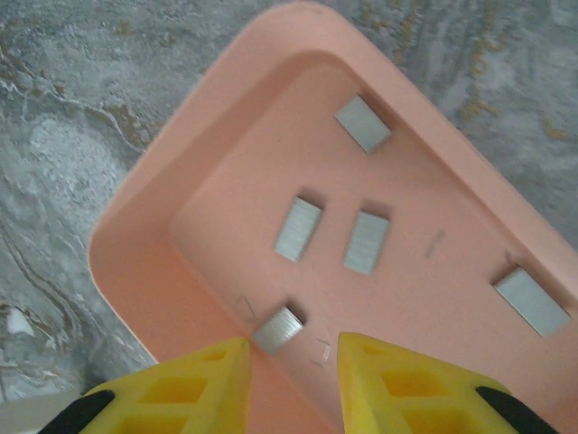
For this image, determine the depth of the staples at pixel column 297, row 229.
1) 29.1 cm
2) 14.9 cm
-> 2
how far is it the spot at pixel column 406, row 66 to the spot at pixel column 495, row 220
1) 6.6 cm
2) 12.6 cm
-> 1
depth from camera for the salmon-pink tray at pixel column 136, row 262
1) 10.4 cm
2) 15.4 cm
-> 2
The spot at pixel column 561, row 100 is less than 7 cm from camera, true?
1) Yes
2) No
-> 2
